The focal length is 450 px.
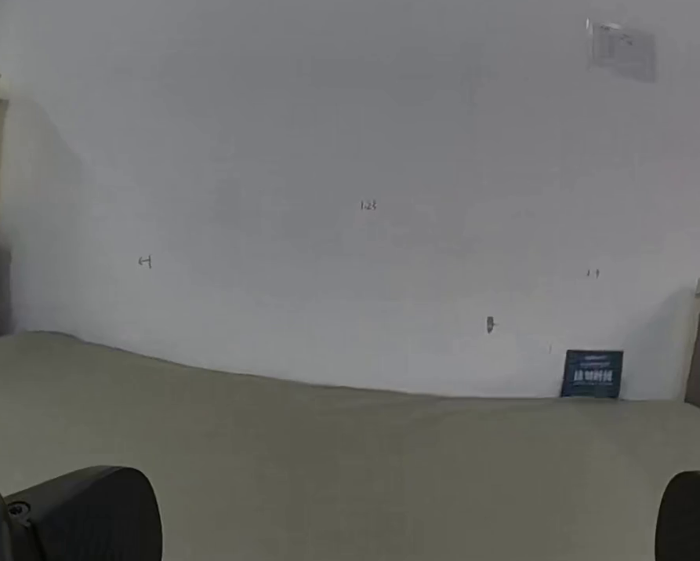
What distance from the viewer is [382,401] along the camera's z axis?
104.7 centimetres

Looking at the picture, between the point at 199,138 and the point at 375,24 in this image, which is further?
the point at 199,138

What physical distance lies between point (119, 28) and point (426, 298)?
1.238 metres

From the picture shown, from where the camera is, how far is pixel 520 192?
41.46 inches

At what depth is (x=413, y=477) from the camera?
70.6 centimetres

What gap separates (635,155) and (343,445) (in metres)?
1.023

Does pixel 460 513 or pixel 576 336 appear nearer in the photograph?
pixel 460 513

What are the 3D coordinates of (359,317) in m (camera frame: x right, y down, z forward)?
(0.023, 0.095, 1.151)

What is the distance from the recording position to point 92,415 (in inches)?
31.95

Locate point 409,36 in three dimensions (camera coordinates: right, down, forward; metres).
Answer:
(0.139, -0.631, 1.033)

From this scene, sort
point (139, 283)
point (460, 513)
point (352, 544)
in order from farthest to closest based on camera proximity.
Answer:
point (139, 283)
point (460, 513)
point (352, 544)

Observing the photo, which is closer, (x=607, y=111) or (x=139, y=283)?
(x=607, y=111)

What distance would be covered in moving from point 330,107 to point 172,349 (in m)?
0.808

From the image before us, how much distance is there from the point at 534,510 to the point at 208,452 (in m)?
0.558

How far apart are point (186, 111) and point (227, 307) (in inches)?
21.89

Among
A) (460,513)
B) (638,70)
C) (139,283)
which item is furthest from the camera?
(139,283)

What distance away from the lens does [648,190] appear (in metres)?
0.999

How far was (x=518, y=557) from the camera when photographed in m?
0.487

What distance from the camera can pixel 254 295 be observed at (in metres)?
1.183

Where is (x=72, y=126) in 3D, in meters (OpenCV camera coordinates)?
(-0.901, -0.464, 1.204)

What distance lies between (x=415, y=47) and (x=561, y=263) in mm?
681

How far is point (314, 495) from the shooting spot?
0.645 meters

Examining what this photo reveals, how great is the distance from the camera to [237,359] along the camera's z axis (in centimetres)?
121.4
